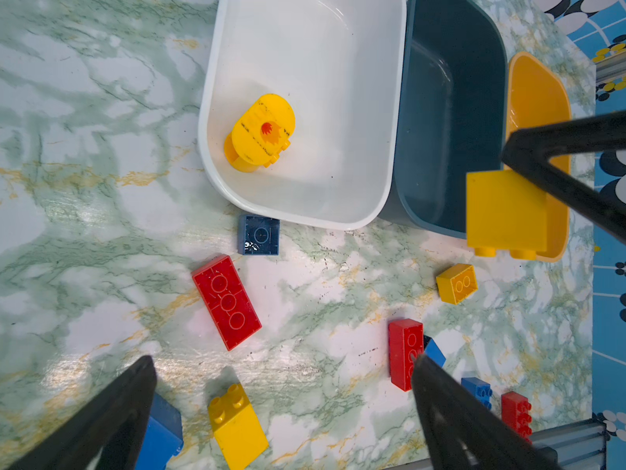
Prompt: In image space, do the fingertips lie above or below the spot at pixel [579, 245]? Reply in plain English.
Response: The fingertips appear below the spot at pixel [579, 245] in the photo.

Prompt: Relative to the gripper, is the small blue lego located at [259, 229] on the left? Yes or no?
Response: yes

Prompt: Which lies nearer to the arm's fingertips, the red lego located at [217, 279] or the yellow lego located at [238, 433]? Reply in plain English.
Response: It would be the red lego.

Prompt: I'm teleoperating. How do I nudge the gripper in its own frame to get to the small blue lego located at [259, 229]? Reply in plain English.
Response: It's 0.6 inches to the left, 0.9 inches down and 5.5 inches forward in the gripper's frame.

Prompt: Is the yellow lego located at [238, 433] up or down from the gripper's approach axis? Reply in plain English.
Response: In the end effector's frame, pointing straight at the yellow lego located at [238, 433] requires the gripper to move down.

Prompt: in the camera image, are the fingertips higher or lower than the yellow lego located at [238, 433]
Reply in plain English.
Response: In the camera image, the fingertips appear higher than the yellow lego located at [238, 433].

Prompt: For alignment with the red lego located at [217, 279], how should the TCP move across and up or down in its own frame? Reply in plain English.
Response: To center the red lego located at [217, 279] on the tool axis, the gripper moves 1.9 inches to the left and 1.9 inches down.

